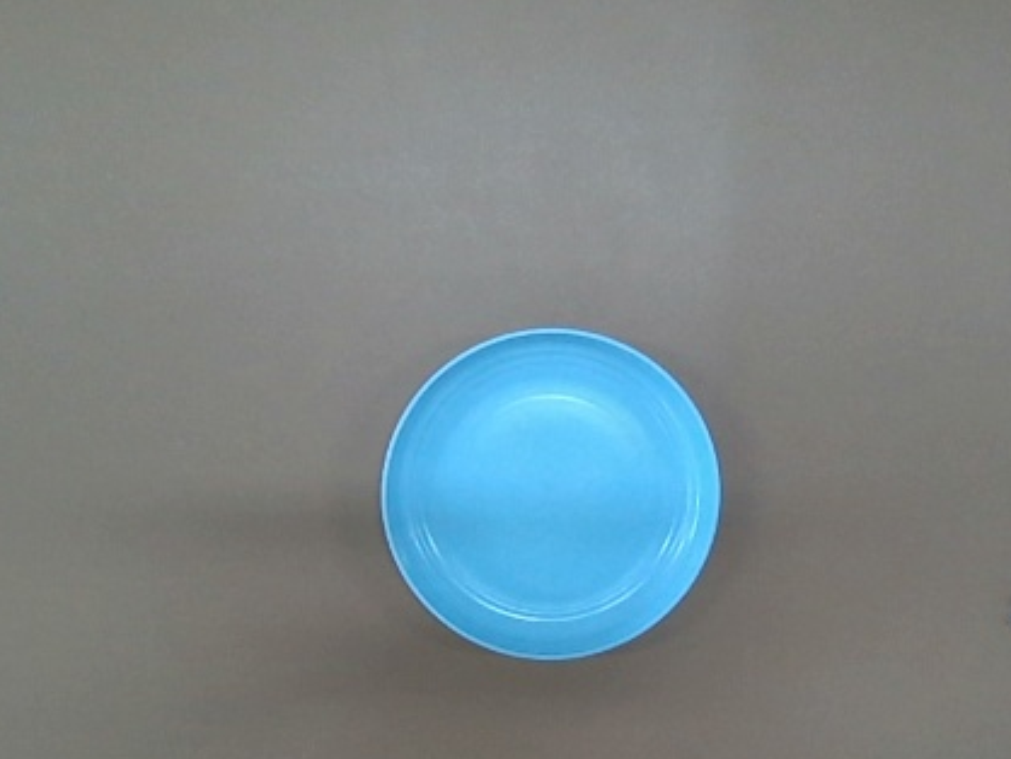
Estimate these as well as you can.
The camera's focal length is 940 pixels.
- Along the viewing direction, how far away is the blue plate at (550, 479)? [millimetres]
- Approx. 562 millimetres.
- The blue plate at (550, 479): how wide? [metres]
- Approx. 0.196 metres.
